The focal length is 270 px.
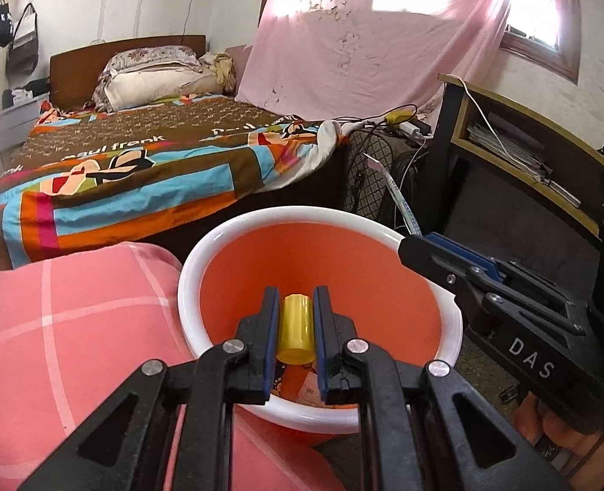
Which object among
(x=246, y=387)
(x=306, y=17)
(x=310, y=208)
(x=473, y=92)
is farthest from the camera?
(x=306, y=17)

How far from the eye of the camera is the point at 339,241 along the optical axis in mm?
353

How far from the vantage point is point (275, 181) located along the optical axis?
0.600 metres

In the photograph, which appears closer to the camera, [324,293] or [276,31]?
[324,293]

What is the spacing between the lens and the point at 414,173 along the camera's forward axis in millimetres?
633

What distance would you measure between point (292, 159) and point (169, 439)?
2.084 ft

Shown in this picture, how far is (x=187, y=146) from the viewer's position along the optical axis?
0.689 m

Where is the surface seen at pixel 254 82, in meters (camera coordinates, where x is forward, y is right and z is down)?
(1.384, -0.290, -0.996)

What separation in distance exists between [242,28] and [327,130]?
5.009ft

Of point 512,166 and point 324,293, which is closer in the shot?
point 324,293

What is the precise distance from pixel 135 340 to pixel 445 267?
0.192m

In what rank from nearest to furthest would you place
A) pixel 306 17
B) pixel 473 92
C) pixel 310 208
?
pixel 310 208 < pixel 473 92 < pixel 306 17

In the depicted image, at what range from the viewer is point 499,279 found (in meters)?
0.115

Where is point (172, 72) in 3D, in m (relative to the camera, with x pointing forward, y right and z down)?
(1.352, -0.874, -1.165)

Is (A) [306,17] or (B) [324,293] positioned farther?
(A) [306,17]

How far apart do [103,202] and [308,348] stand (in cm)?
49.5

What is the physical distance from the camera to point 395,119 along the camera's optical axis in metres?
0.688

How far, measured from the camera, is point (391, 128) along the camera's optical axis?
706 mm

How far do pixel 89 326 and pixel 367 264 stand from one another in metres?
0.318

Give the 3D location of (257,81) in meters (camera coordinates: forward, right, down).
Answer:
(1.362, -0.264, -0.989)

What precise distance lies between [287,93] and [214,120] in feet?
1.561

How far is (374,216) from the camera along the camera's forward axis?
28.68 inches

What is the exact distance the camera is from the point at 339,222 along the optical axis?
34.6 centimetres
